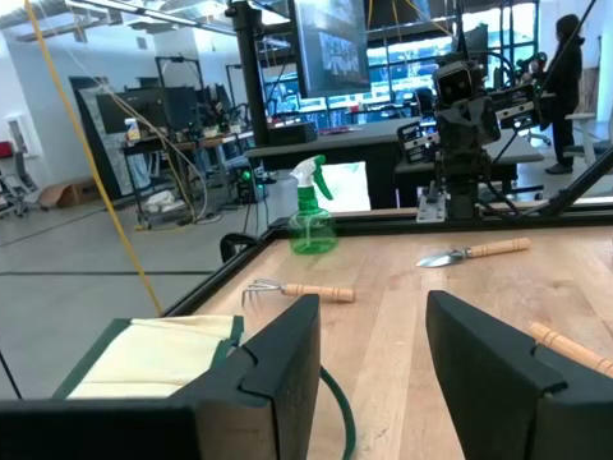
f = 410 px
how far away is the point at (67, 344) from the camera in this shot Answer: 236.3 cm
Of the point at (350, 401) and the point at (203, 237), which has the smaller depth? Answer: the point at (350, 401)
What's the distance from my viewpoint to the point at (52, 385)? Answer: 198.3 cm
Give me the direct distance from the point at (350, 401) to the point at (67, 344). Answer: 248.1 cm
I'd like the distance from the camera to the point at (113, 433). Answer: 3.7 cm
